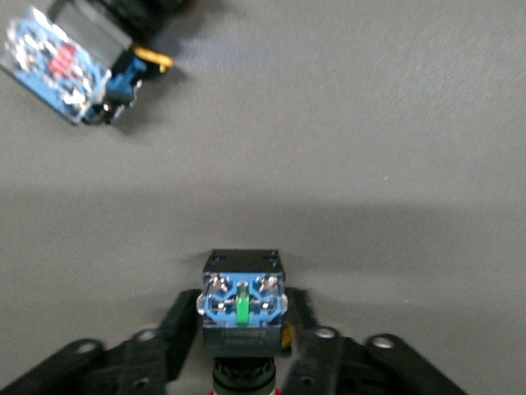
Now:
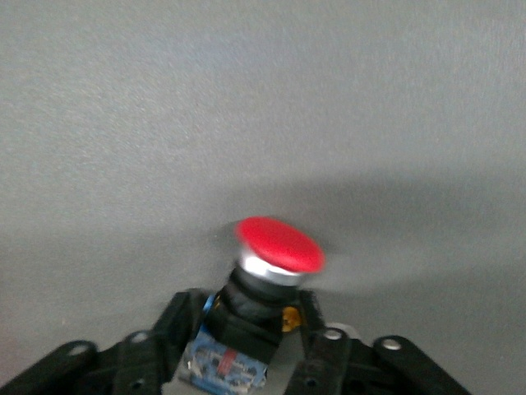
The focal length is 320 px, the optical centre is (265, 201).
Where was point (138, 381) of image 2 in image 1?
on the gripper
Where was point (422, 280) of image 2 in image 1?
[325, 69]
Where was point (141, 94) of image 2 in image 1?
out of view
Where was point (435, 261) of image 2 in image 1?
[342, 50]
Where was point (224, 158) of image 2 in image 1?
out of view
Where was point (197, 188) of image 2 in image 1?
out of view
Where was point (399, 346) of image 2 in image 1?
on the gripper
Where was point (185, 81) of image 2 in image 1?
out of view
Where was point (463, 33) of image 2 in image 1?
out of view
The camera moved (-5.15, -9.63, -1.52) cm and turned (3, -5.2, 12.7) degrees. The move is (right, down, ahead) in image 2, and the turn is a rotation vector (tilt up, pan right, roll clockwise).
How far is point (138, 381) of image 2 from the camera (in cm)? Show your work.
Same point in image 1: it moves with the camera, so can't triangulate
Estimated depth ~ 8.5 cm
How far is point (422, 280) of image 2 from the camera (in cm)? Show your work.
Same point in image 1: (325, 69)
Lens distortion: small
Without the rotation = (325, 69) rotated by (-3, 5.2, -12.7) degrees = (325, 73)
Shift in y = 73 - 280 = -207 px
Pixels from centre = 73 - 201 = -128 px
Depth = (focal length * move down - pixels from centre * move ahead) / shift = (320 * (-9.63) - (-128) * (-1.52)) / (-207) = (-3081.6 - 194.56) / (-207) = -3276.16 / (-207) = 15.8 cm
